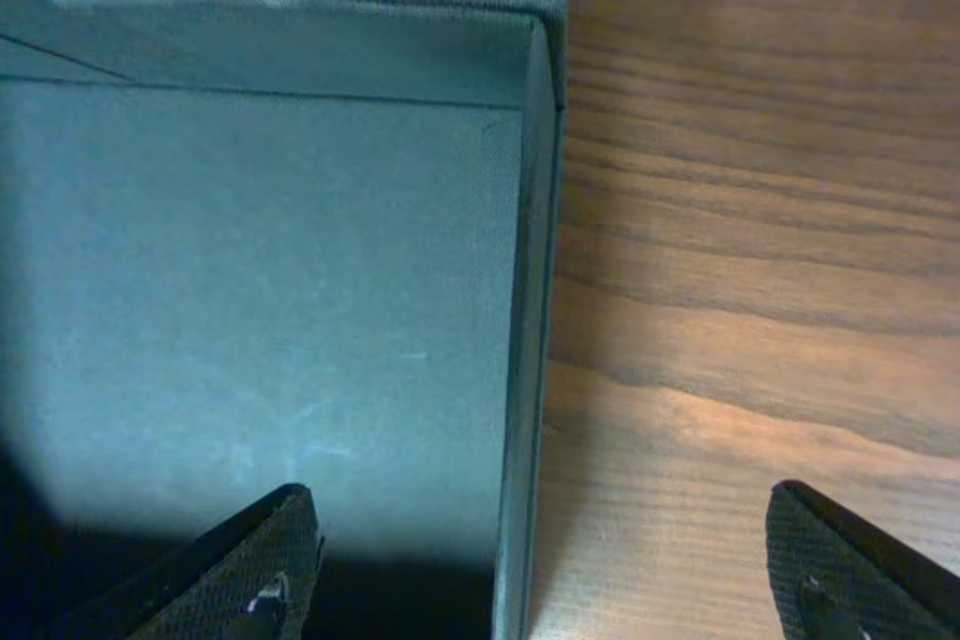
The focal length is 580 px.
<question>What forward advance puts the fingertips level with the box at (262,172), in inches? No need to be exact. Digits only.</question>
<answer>4</answer>
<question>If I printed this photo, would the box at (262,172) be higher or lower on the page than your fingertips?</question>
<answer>higher</answer>
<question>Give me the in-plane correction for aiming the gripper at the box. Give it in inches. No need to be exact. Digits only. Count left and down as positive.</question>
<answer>3, -2</answer>
